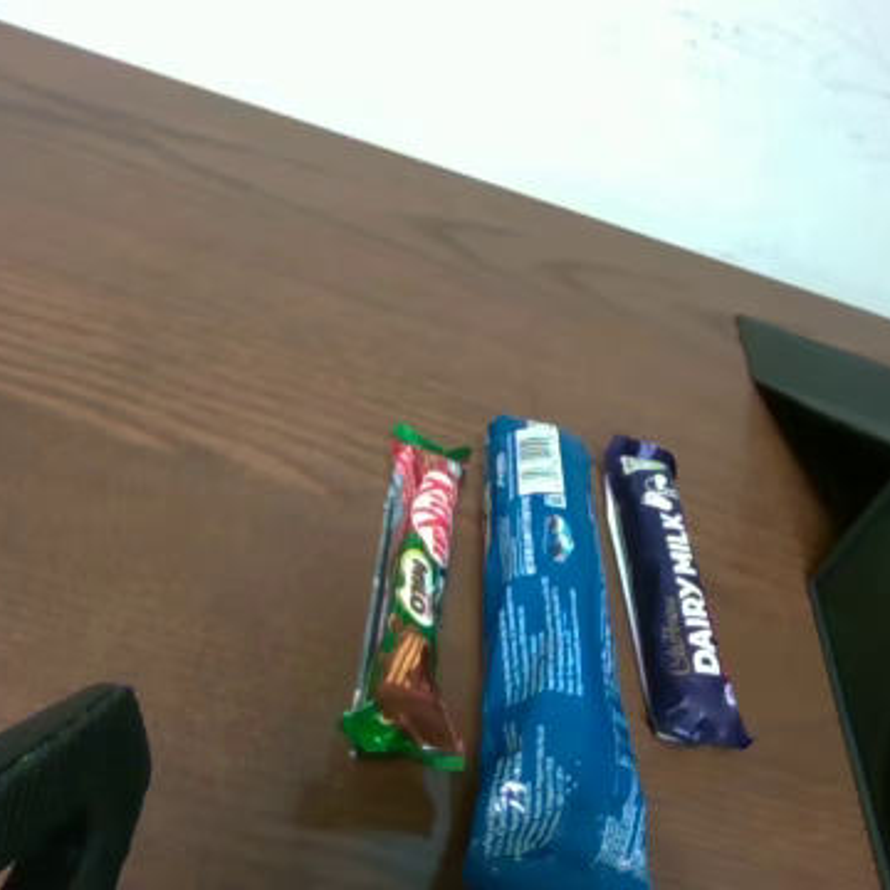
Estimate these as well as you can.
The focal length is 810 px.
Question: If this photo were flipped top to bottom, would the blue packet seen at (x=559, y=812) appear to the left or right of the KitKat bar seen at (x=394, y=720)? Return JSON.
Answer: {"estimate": "right"}

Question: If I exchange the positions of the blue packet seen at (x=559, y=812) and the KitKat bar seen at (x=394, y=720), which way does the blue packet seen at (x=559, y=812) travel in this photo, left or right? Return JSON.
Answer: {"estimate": "left"}

